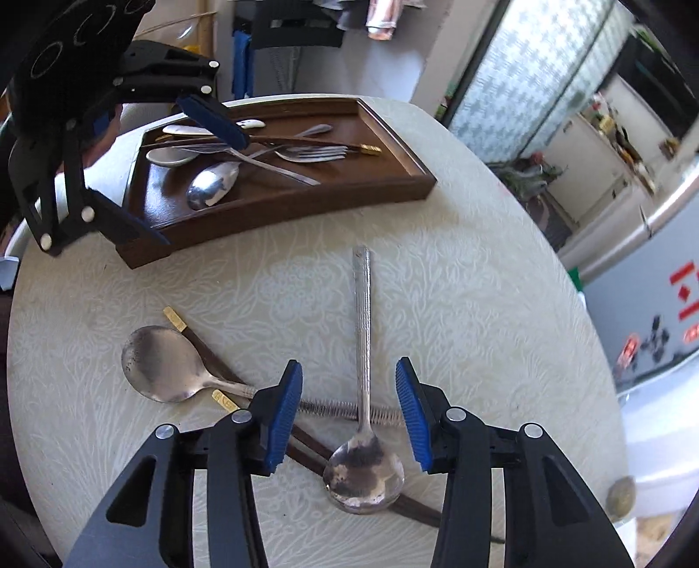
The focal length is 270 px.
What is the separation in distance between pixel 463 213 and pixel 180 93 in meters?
0.275

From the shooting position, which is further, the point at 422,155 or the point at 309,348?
the point at 422,155

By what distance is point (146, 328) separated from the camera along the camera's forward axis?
0.119 m

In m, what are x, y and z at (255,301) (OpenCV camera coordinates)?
(-0.062, 0.004, 0.171)

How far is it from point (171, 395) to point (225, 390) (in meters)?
0.034

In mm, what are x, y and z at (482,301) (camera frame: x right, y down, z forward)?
(116, 6, 211)

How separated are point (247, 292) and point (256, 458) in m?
0.128

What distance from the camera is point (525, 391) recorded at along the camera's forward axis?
181 mm

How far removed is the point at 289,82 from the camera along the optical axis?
2.963 feet

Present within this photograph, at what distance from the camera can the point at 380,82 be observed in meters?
0.610

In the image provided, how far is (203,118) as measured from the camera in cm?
11.7

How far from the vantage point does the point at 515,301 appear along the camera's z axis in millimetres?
221

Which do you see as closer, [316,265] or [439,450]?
[439,450]

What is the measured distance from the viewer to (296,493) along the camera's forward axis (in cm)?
12.3

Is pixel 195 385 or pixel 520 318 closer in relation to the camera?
pixel 195 385

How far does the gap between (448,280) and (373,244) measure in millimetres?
69

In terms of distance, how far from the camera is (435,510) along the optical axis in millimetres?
127

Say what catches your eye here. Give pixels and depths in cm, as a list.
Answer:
- fork [313,154]: 22.1 cm
- textured metal handle [345,410]: 15.1 cm
